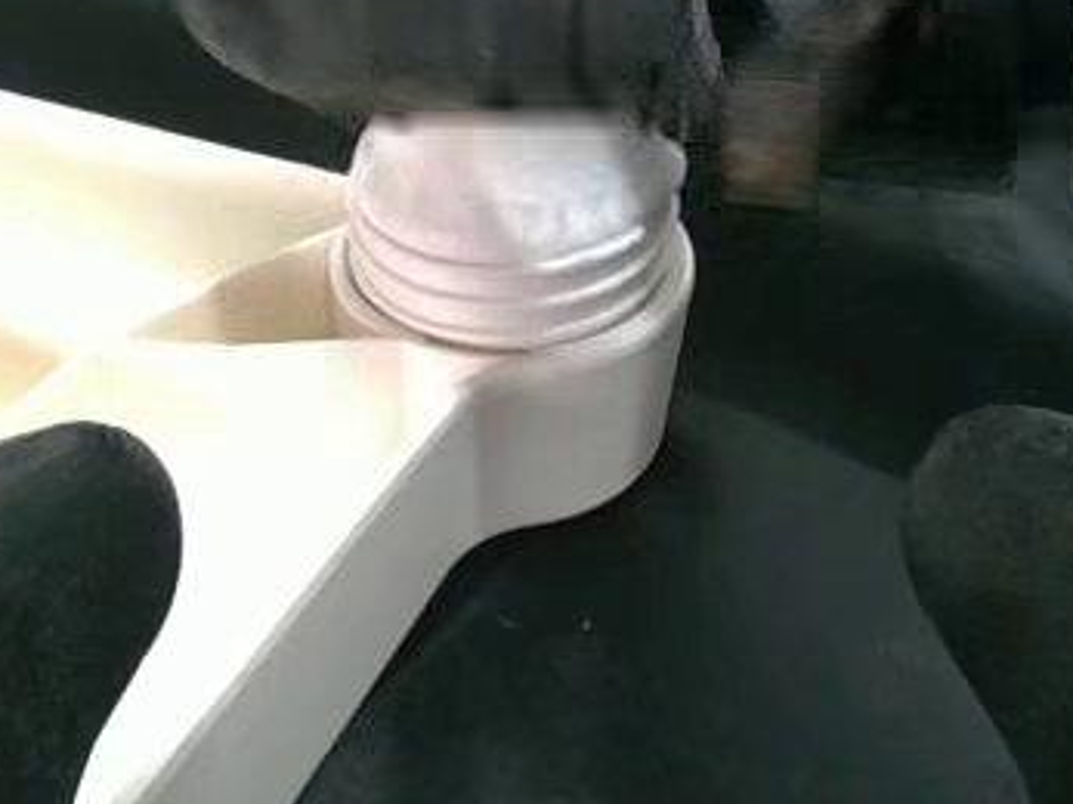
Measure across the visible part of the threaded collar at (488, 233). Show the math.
Physical span ≈ 4.1 cm
Edges: (344, 233), (669, 233)
Span in pixels = 669 - 344 = 325 px
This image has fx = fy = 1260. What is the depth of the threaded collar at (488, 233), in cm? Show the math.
Distance = focal length * physical span / span in pixels = 1260 * 4.1 / 325 = 15.9 cm
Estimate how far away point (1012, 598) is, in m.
0.083
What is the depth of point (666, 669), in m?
0.169
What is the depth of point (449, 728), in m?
0.163
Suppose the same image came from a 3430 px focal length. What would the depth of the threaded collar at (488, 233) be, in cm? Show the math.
Distance = focal length * physical span / span in pixels = 3430 * 4.1 / 325 = 43.3 cm
